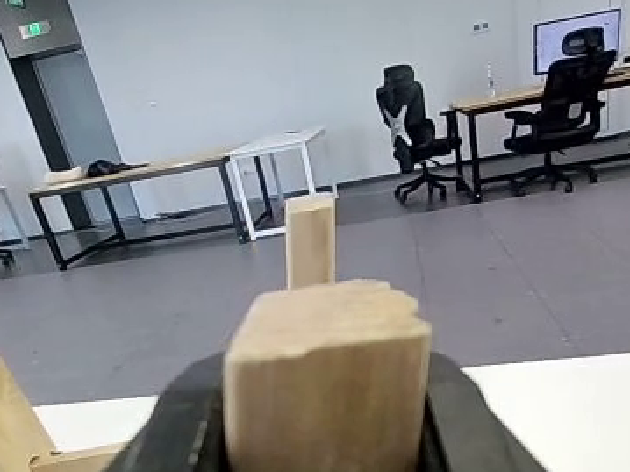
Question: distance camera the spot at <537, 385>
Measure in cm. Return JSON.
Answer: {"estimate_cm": 39.3}

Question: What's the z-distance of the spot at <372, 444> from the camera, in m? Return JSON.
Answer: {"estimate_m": 0.063}

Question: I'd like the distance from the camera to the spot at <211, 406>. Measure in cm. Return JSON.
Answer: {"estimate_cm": 6.7}

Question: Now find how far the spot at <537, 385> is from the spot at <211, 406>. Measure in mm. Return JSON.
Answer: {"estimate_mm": 387}

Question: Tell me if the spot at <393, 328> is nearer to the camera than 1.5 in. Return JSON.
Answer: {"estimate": false}

